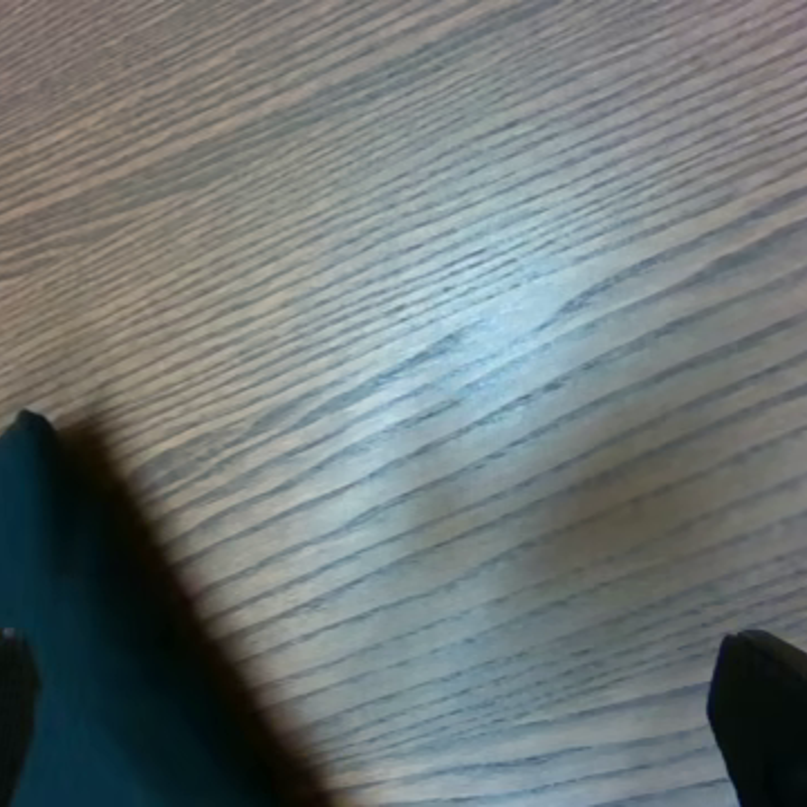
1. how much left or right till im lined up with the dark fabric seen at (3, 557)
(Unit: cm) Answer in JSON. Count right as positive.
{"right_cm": -11.0}
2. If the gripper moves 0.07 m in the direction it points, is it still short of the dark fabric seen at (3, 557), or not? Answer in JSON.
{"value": true}
